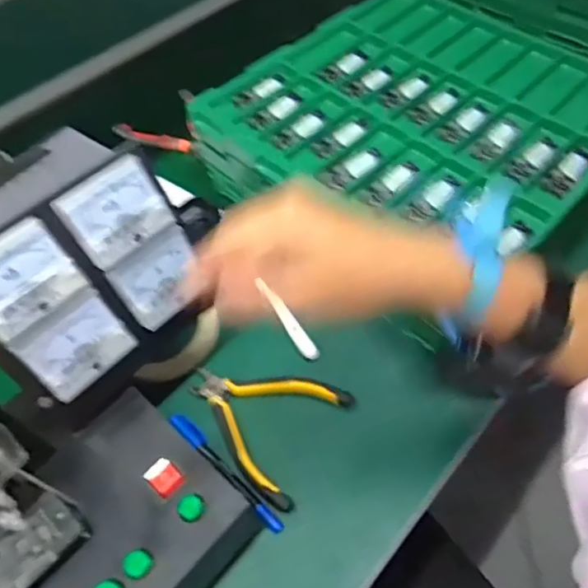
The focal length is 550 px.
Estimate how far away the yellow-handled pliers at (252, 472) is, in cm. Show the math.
Edge pixels: (200, 369), (290, 511)
Actual size across the view ≈ 15.0 cm
Apparent size = √((290 − 200)² + (511 − 369)²) = 168 px
Depth = focal length × actual size / apparent size = 550 × 15.0 / 168 = 49.1 cm
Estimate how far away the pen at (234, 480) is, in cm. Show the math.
Edge pixels: (174, 415), (282, 530)
Actual size across the view ≈ 13.4 cm
Apparent size = √((282 − 174)² + (530 − 415)²) = 158 px
Depth = focal length × actual size / apparent size = 550 × 13.4 / 158 = 46.6 cm
